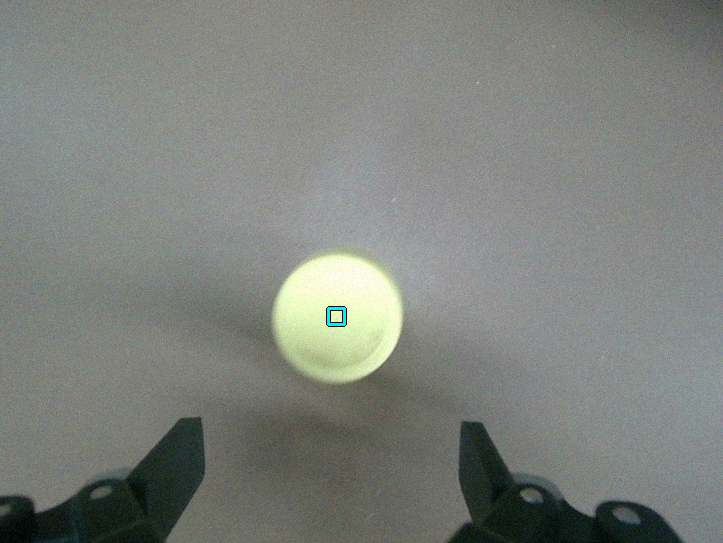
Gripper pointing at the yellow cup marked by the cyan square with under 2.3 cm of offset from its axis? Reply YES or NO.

NO

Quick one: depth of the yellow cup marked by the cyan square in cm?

about 18.7 cm

